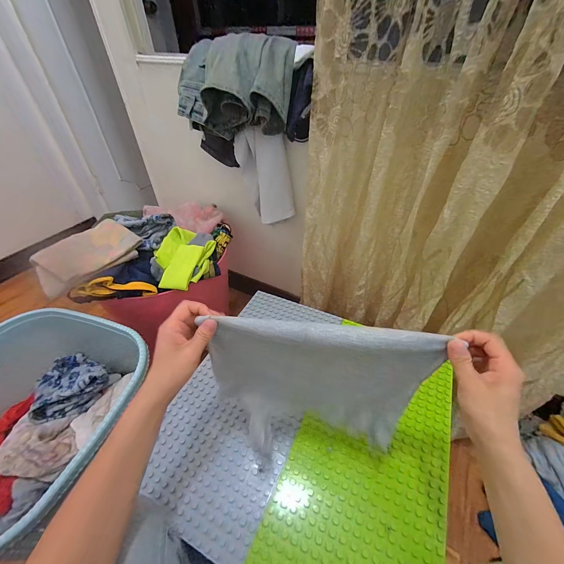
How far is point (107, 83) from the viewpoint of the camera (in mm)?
1317

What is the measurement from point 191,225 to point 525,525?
923 millimetres

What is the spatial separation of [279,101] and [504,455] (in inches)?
26.77

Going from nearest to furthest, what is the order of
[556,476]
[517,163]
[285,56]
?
[517,163]
[285,56]
[556,476]

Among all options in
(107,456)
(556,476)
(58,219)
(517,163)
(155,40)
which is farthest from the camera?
(58,219)

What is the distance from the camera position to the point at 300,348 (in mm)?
367

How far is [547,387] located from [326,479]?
49.7 cm

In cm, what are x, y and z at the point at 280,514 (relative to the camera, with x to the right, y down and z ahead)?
(-0.3, 36.4, 43.0)

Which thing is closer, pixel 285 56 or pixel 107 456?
pixel 107 456

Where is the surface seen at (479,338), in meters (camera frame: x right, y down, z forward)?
(0.229, 0.065, 0.318)

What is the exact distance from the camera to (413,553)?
394 mm

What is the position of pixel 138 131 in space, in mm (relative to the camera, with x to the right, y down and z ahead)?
(-516, -541, 985)

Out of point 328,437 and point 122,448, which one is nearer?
point 122,448

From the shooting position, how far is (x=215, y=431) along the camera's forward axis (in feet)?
1.699

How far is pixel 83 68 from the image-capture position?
1.239 m

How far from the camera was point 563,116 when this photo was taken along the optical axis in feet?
1.375

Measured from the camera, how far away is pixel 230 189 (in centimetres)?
100.2

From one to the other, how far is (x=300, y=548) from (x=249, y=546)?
0.076 m

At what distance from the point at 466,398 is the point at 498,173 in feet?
1.149

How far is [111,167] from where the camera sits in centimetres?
147.2

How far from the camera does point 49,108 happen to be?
122.8cm

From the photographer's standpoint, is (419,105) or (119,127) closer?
(419,105)

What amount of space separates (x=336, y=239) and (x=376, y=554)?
2.076ft
